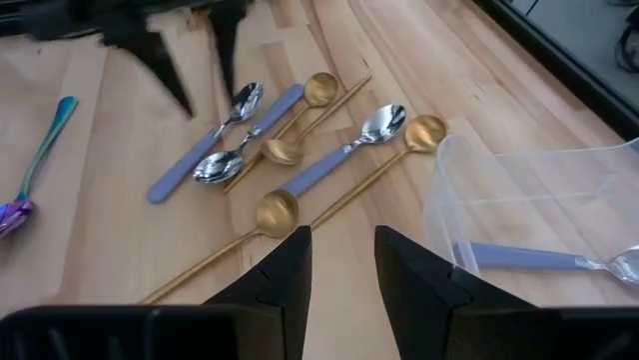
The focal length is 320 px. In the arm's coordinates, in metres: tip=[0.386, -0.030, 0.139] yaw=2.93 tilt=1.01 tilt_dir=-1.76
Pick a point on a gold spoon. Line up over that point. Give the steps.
Gold spoon: pixel (278, 208)
Where the gripper would land: (340, 334)
Offset right in the picture ≈ -0.048 m
Offset up in the picture ≈ 0.090 m
Picture right, in the arm's axes = (cos(yaw), sin(yaw)) = (cos(2.93), sin(2.93)) = (-0.978, 0.210)
Picture up, in the arm's axes = (-sin(yaw), cos(yaw)) = (-0.210, -0.978)
Move = offset right × picture right + offset up × picture up = -0.048 × (-0.978, 0.210) + 0.090 × (-0.210, -0.978) = (0.028, -0.098) m
Goal = tip + move = (0.386, -0.030) + (0.028, -0.098) = (0.414, -0.128) m
Length of the move = √(0.028² + (-0.098)²) = 0.102 m
Lined up before moving (within 0.02 m)? 0.102 ≥ 0.02, so no
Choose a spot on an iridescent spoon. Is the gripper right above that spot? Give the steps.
Iridescent spoon: pixel (16, 210)
Where the gripper would land: (340, 334)
Offset right in the picture ≈ -0.268 m
Offset up in the picture ≈ 0.092 m
Picture right, in the arm's axes = (cos(yaw), sin(yaw)) = (cos(2.93), sin(2.93)) = (-0.978, 0.210)
Picture up, in the arm's axes = (-sin(yaw), cos(yaw)) = (-0.210, -0.978)
Move = offset right × picture right + offset up × picture up = -0.268 × (-0.978, 0.210) + 0.092 × (-0.210, -0.978) = (0.243, -0.146) m
Goal = tip + move = (0.386, -0.030) + (0.243, -0.146) = (0.629, -0.176) m
Length of the move = √(0.243² + (-0.146)²) = 0.283 m
Lined up (within 0.02 m)? 0.283 ≥ 0.02, so no
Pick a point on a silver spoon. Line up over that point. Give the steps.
Silver spoon: pixel (382, 125)
Where the gripper would land: (340, 334)
Offset right in the picture ≈ 0.048 m
Offset up in the picture ≈ 0.185 m
Picture right, in the arm's axes = (cos(yaw), sin(yaw)) = (cos(2.93), sin(2.93)) = (-0.978, 0.210)
Picture up, in the arm's axes = (-sin(yaw), cos(yaw)) = (-0.210, -0.978)
Move = offset right × picture right + offset up × picture up = 0.048 × (-0.978, 0.210) + 0.185 × (-0.210, -0.978) = (-0.086, -0.171) m
Goal = tip + move = (0.386, -0.030) + (-0.086, -0.171) = (0.300, -0.201) m
Length of the move = √((-0.086)² + (-0.171)²) = 0.191 m
Lined up before moving (within 0.02 m)? 0.191 ≥ 0.02, so no
